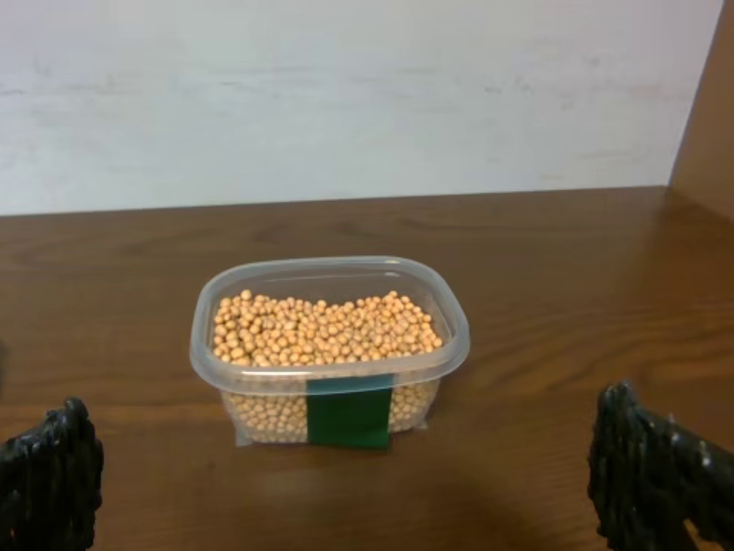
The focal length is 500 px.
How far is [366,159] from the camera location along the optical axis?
614 mm

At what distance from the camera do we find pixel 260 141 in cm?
57.5

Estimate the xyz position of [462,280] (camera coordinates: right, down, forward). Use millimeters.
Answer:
(91, 5, 484)

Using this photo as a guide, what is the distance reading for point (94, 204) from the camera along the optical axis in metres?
0.567

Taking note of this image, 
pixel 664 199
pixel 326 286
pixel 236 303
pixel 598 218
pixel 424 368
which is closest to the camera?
pixel 424 368

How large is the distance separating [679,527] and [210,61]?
1.843 feet

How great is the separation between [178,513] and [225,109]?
0.430 m

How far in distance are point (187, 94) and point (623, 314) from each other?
0.490 m

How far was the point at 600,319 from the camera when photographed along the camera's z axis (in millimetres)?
445

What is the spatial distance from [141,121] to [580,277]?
1.618 feet

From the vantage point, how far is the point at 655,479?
7.5cm

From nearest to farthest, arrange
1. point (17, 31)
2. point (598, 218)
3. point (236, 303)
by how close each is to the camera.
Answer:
point (236, 303)
point (17, 31)
point (598, 218)

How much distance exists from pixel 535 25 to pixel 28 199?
62.1 centimetres

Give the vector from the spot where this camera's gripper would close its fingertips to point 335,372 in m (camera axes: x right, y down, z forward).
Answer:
(-0.010, 0.016, 0.160)

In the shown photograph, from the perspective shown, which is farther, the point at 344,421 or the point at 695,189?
the point at 695,189

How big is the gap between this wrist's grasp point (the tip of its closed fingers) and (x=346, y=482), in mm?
208

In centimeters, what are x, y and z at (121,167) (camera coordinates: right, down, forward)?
(-28.4, -12.5, 55.3)

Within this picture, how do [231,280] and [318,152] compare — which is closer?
[231,280]

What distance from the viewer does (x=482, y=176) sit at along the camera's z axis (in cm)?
66.3

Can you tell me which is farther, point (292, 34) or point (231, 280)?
point (292, 34)

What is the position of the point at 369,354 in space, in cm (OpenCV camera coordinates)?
(0.1, 4.6, 29.4)

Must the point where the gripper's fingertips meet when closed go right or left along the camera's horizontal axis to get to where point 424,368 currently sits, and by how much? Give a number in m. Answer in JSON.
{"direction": "right", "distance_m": 0.037}

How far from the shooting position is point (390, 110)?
590 mm

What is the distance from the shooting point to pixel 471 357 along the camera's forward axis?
0.389 m

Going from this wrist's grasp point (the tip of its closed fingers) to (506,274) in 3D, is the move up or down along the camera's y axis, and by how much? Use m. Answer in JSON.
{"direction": "up", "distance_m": 0.035}

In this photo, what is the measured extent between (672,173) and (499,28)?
34.5cm

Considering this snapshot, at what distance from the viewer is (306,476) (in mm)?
285
